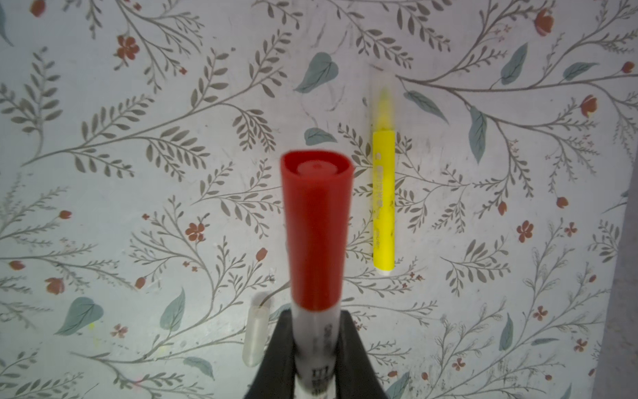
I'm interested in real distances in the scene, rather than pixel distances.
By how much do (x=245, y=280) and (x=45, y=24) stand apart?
0.188 m

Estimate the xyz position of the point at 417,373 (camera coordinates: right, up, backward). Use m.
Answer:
(0.087, -0.143, -0.208)

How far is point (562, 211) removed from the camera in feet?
0.656

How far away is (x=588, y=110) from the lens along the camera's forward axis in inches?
7.35

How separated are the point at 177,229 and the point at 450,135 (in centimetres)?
20.8

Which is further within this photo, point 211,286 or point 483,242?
point 483,242

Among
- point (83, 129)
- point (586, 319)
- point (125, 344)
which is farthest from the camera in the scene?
point (586, 319)

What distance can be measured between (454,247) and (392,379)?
12.0 centimetres

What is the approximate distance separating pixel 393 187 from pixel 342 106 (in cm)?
6.3

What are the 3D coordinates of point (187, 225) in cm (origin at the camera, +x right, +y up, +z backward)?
(-9.1, -1.6, -15.9)

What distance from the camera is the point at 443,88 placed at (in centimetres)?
16.7

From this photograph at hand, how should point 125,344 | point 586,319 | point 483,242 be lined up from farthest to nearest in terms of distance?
point 586,319 > point 483,242 > point 125,344

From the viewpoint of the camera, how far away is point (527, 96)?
17.7 centimetres

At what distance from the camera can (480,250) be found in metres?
0.195

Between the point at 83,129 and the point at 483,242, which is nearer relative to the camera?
the point at 83,129

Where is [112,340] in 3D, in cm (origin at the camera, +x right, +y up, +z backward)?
(-14.7, -9.4, -16.5)

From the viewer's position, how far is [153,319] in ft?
0.547

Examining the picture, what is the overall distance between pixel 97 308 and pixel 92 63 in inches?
5.91

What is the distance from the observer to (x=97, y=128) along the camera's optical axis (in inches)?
5.54

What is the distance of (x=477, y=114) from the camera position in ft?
0.571

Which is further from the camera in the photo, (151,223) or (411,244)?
(411,244)

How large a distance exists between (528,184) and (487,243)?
0.056m

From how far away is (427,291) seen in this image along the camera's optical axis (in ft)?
0.639
